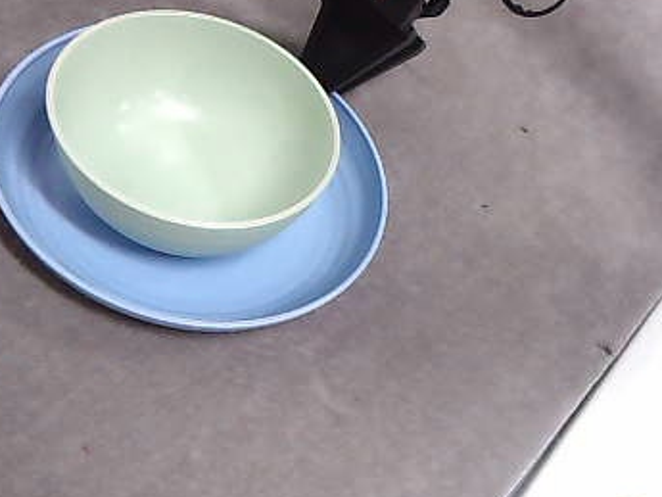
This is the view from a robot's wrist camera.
**Question:** Quick one: is the bowl under 30 centimetres wide?
**Answer:** Yes.

**Question:** Where along the depth axis is the bowl, counting from the camera? Use a full sentence.
**Answer:** The bowl lies at roughly 47.1 centimetres from the camera.

**Question:** For this image, determine the depth of the blue plate. Use a full sentence.
**Answer:** The camera sees the blue plate at a depth of 42.9 centimetres.

